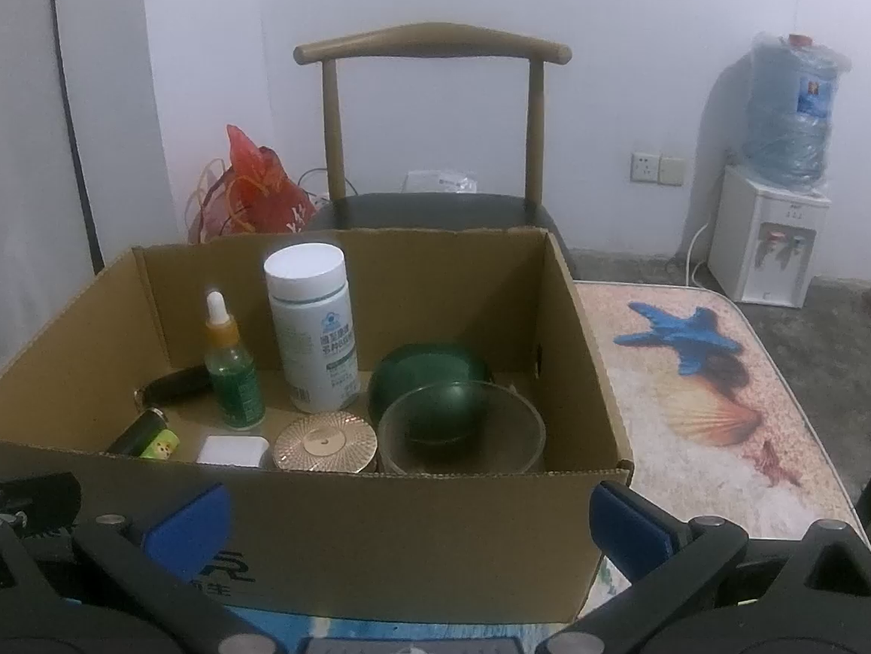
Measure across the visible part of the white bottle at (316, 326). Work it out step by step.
Actual size ≈ 5.0 cm
Edges: (275, 334), (352, 321)
Apparent size = √((352 - 275)² + (334 - 321)²) = 78 px
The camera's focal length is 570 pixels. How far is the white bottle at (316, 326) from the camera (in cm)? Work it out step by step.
Distance = focal length × actual size / apparent size = 570 × 5.0 / 78 = 36.5 cm
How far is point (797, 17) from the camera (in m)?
1.094
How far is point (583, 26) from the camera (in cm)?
130.7
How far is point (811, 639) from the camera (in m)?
0.048
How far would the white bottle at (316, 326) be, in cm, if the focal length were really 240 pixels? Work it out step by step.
Distance = focal length × actual size / apparent size = 240 × 5.0 / 78 = 15.4 cm
